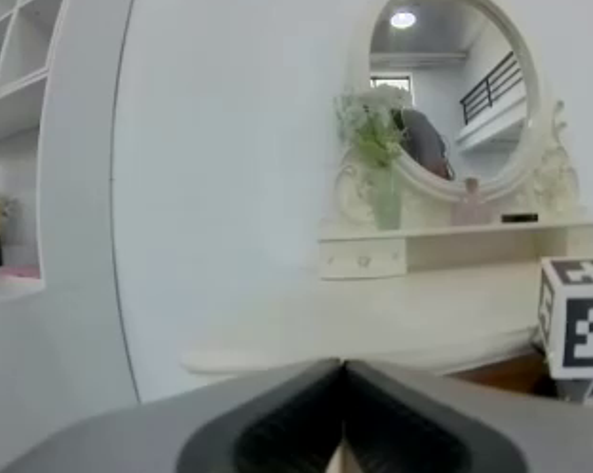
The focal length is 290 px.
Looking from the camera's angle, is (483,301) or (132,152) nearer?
(483,301)

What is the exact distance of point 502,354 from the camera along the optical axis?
0.24 metres

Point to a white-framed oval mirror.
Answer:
(453,103)

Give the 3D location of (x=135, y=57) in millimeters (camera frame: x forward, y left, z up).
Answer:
(763, 522, 550)

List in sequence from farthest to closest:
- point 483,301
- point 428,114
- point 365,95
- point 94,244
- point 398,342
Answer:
point 94,244 → point 428,114 → point 365,95 → point 483,301 → point 398,342

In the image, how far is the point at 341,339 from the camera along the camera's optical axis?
29.9 cm

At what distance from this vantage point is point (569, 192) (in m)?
0.56

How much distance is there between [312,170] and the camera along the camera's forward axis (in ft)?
2.27

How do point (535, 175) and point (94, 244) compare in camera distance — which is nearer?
point (535, 175)

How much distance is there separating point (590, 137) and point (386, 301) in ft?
2.73

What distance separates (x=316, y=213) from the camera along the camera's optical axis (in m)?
0.70

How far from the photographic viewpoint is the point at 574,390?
0.473 feet

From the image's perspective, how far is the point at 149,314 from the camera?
81.6 cm

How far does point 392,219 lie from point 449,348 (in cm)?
33.3

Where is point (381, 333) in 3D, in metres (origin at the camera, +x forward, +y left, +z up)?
(0.300, -0.091, -0.108)

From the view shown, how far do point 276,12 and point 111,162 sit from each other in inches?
25.88

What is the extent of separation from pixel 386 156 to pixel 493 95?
437 millimetres

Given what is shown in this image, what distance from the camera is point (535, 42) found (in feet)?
1.78
